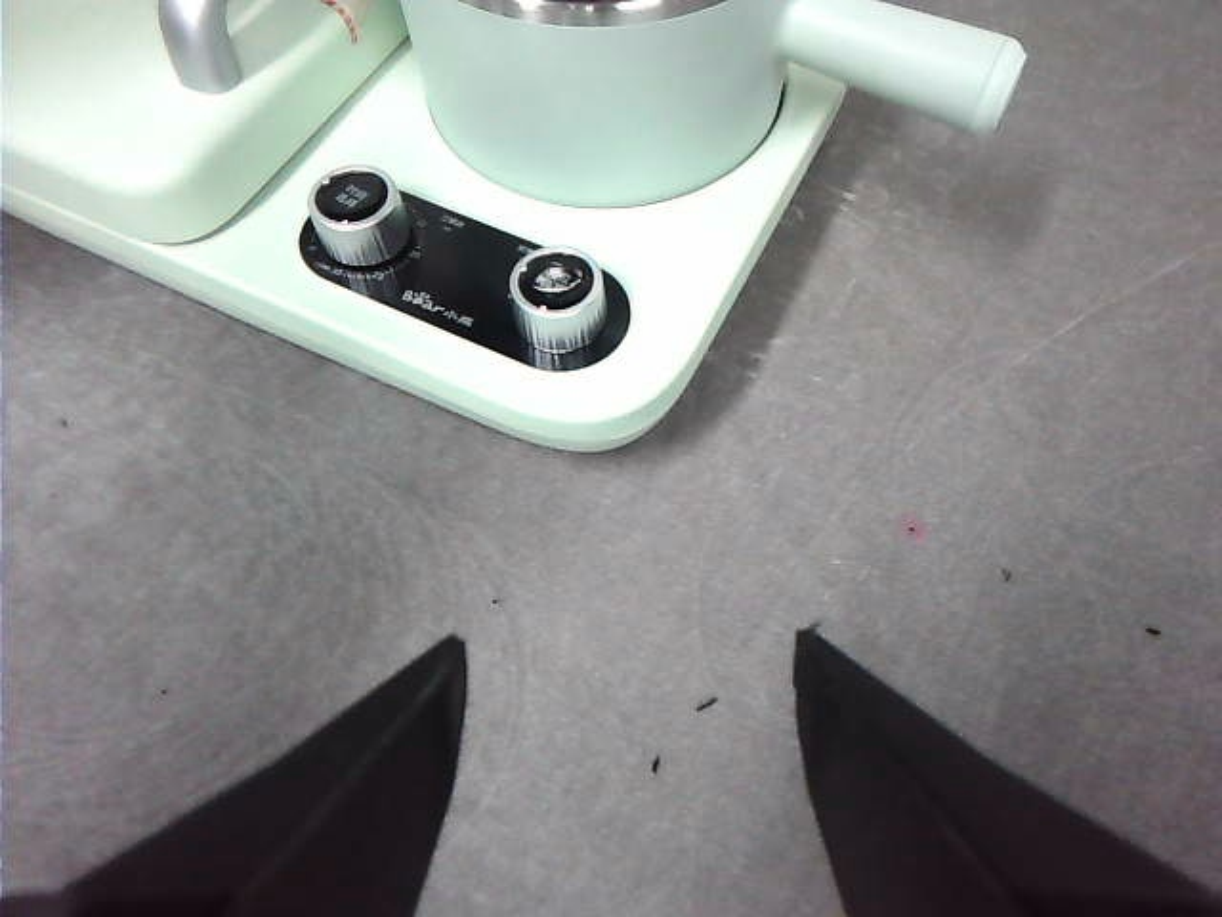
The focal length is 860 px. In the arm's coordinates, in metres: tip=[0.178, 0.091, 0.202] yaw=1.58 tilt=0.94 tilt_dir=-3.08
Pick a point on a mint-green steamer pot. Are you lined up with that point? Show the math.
Mint-green steamer pot: pixel (596, 104)
Where the gripper would land if it went straight down: (662, 857)
Error right in the picture ≈ -0.016 m
Error up in the picture ≈ 0.221 m
Picture right, in the arm's axes = (cos(yaw), sin(yaw)) = (cos(1.58), sin(1.58)) = (-0.009, 1.000)
Picture up, in the arm's axes = (-sin(yaw), cos(yaw)) = (-1.000, -0.009)
Move = error right × picture right + error up × picture up = -0.016 × (-0.009, 1.000) + 0.221 × (-1.000, -0.009) = (-0.221, -0.018) m
Target = tip + move = (0.178, 0.091) + (-0.221, -0.018) = (-0.043, 0.073) m
Distance to move = √((-0.221)² + (-0.018)²) = 0.222 m
Lined up (within 0.02 m)? 0.222 ≥ 0.02, so no
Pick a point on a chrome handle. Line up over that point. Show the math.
Chrome handle: pixel (193, 56)
Where the gripper would land if it went straight down: (662, 857)
Error right in the picture ≈ -0.163 m
Error up in the picture ≈ 0.249 m
Picture right, in the arm's axes = (cos(yaw), sin(yaw)) = (cos(1.58), sin(1.58)) = (-0.009, 1.000)
Picture up, in the arm's axes = (-sin(yaw), cos(yaw)) = (-1.000, -0.009)
Move = error right × picture right + error up × picture up = -0.163 × (-0.009, 1.000) + 0.249 × (-1.000, -0.009) = (-0.248, -0.165) m
Target = tip + move = (0.178, 0.091) + (-0.248, -0.165) = (-0.070, -0.074) m
Distance to move = √((-0.248)² + (-0.165)²) = 0.298 m
Lined up already (within 0.02 m)? 0.298 ≥ 0.02, so no
